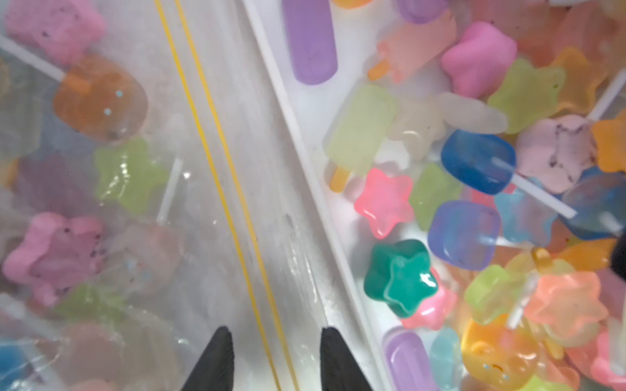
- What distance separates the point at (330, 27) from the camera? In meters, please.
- It's about 0.094 m away.
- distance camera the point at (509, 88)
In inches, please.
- The depth is 3.8 in.
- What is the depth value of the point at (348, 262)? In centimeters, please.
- About 10.5 cm.
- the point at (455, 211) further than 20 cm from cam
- no
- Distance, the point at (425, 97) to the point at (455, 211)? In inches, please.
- I'd say 1.5 in.
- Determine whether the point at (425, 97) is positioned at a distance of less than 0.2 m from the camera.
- yes
